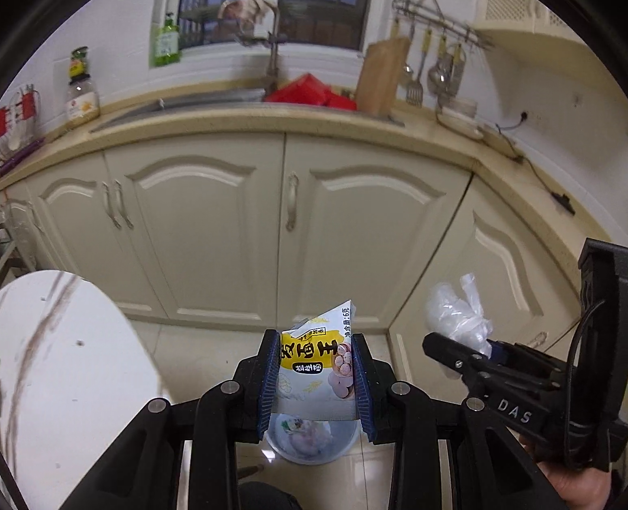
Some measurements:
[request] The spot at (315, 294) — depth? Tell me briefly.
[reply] 89.0 cm or so.
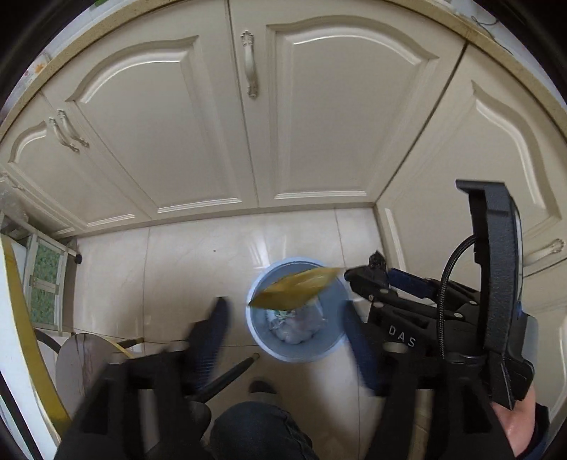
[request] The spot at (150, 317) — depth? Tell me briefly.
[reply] 75.5 cm or so.
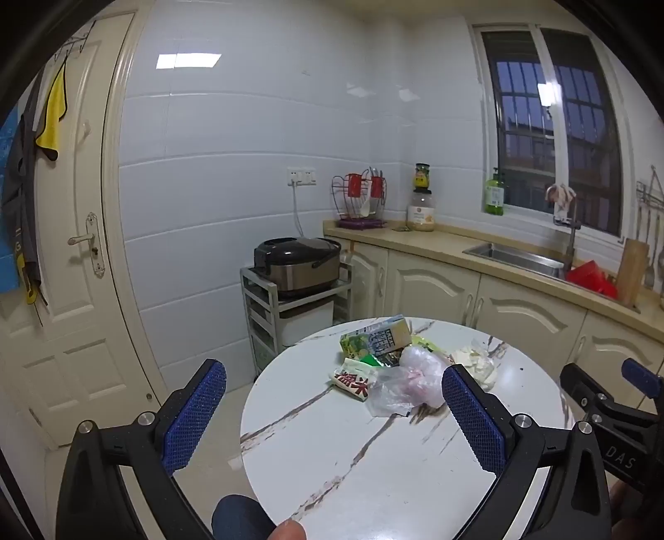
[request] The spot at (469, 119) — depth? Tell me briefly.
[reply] 115.1 cm or so.
